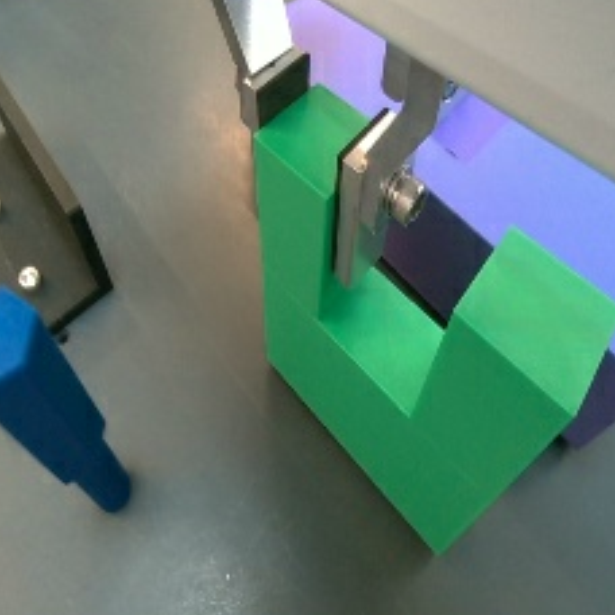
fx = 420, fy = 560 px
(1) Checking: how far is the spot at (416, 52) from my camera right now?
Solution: The camera is 7.6 centimetres from the spot at (416, 52).
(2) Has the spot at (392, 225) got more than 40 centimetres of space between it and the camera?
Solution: nope
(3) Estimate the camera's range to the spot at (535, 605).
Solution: About 17.3 centimetres.
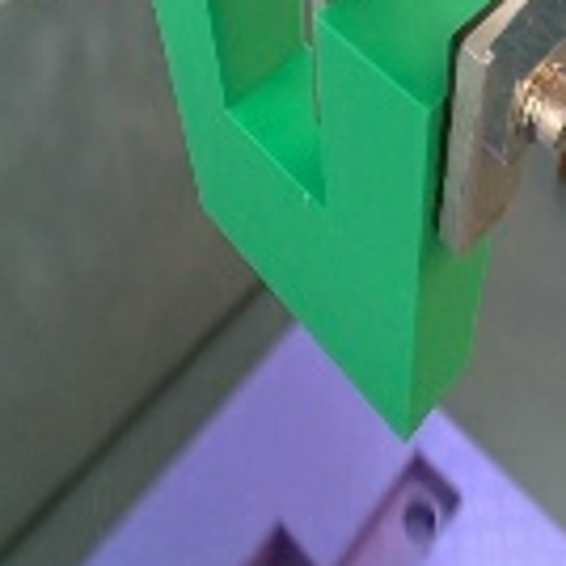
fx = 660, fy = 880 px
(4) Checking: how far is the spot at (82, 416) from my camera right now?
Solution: The camera is 44.4 centimetres from the spot at (82, 416).
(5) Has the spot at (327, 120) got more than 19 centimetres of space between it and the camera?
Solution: nope
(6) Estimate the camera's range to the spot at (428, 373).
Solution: About 18.7 centimetres.
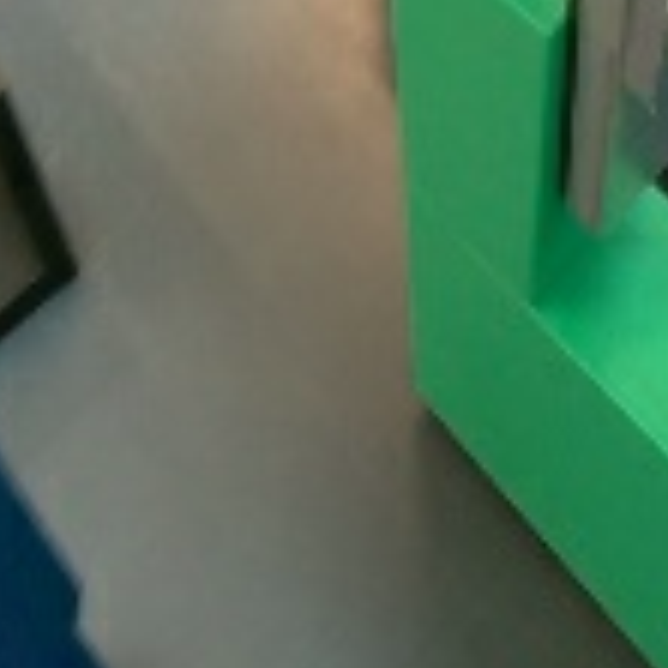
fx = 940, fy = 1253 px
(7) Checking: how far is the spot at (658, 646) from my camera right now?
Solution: The camera is 17.5 centimetres from the spot at (658, 646).
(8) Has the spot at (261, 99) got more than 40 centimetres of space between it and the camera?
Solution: nope
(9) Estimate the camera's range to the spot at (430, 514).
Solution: About 20.1 centimetres.
